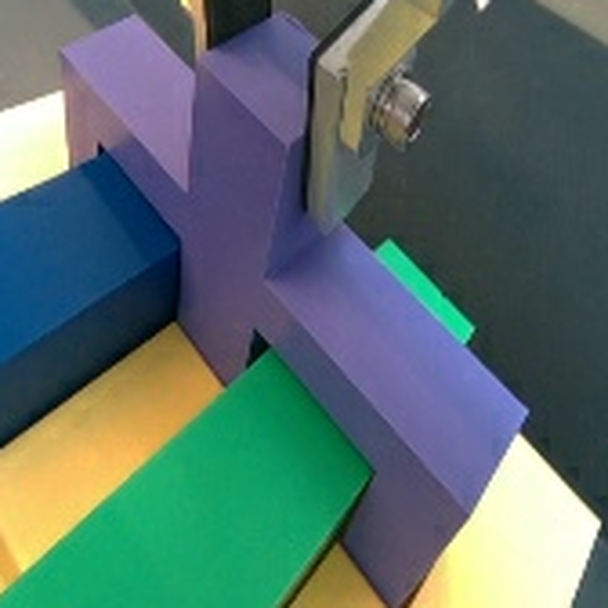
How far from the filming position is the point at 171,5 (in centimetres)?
35.6

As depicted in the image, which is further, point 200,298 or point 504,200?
point 504,200

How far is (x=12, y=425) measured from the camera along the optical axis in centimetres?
14.7

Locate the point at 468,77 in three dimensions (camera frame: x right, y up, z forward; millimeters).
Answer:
(78, 81, 273)

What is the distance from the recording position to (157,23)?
36.5cm

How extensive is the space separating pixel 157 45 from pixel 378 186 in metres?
0.151

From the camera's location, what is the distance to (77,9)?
35.1 cm

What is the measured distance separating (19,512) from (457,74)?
0.234 metres

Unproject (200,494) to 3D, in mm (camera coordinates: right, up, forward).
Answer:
(-24, -32, 129)

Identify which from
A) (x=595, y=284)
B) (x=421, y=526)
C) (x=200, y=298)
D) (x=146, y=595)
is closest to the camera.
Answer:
(x=146, y=595)

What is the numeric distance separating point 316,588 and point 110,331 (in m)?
0.079

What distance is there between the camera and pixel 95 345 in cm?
15.9

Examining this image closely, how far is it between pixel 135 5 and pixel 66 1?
0.150 feet

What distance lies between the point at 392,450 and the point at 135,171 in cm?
9.7

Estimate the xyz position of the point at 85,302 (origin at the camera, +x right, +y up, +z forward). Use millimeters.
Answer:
(-58, 0, 145)

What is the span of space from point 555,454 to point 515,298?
5.8 cm

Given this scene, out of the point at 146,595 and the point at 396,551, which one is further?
the point at 396,551

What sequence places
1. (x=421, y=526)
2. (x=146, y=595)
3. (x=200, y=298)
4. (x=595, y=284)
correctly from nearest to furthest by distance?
(x=146, y=595)
(x=421, y=526)
(x=200, y=298)
(x=595, y=284)

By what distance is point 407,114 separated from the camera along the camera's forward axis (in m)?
0.108

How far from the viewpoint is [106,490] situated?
14.9cm

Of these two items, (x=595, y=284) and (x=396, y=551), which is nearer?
(x=396, y=551)

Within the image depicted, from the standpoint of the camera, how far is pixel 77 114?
0.182 m

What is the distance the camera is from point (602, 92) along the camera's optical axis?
0.807 feet
